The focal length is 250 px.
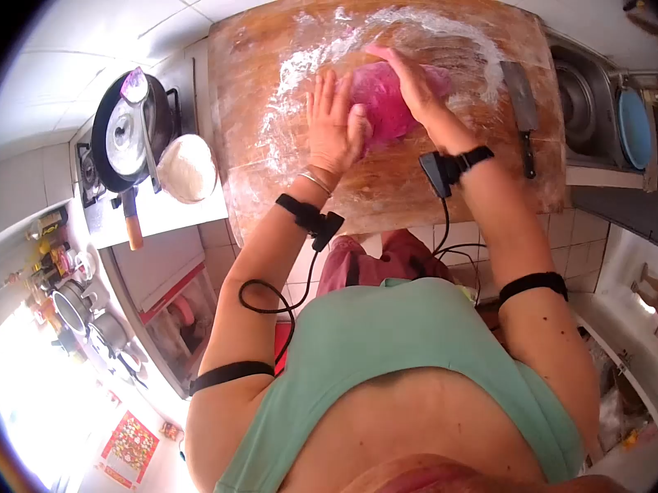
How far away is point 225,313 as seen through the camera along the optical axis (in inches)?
11.84

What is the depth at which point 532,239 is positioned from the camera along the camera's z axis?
0.876 feet

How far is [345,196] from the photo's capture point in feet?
1.68

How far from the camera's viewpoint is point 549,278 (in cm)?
21.6

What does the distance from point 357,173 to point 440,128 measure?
0.21m

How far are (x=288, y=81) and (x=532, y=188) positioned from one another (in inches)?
24.15

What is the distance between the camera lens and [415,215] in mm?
511

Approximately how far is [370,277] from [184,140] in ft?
1.68

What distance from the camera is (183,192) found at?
52.3 centimetres

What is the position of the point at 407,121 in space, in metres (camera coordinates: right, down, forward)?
(0.144, -0.238, 0.421)

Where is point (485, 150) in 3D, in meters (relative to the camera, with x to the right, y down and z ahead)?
(0.217, -0.137, 0.288)

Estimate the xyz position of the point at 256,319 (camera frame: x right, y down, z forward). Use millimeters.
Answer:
(-96, 96, 315)

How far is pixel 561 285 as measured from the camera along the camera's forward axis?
0.20 metres

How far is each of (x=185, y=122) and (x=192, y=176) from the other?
171mm

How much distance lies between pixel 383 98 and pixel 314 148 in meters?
0.15

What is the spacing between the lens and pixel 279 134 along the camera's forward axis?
480mm

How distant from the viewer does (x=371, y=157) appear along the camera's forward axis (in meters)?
0.47

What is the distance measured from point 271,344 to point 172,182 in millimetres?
460
